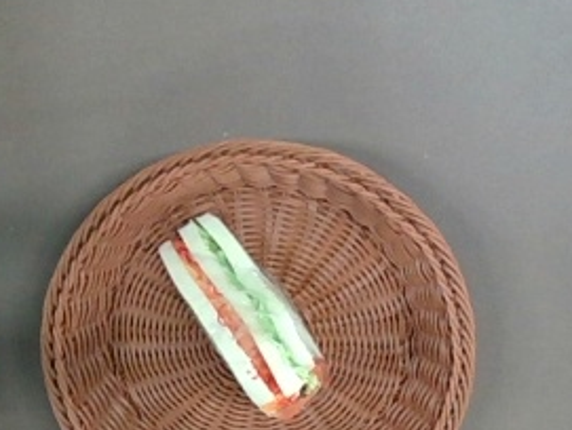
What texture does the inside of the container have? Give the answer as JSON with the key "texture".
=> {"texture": "woven wicker"}
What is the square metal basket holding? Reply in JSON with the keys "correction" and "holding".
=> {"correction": "The basket is round and woven, not square and metal.", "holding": "a sandwich"}
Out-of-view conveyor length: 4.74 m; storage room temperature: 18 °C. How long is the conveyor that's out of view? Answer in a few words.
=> 4.74 m
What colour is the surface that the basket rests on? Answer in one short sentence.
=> The surface is grey.
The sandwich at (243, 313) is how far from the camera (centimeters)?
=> 50
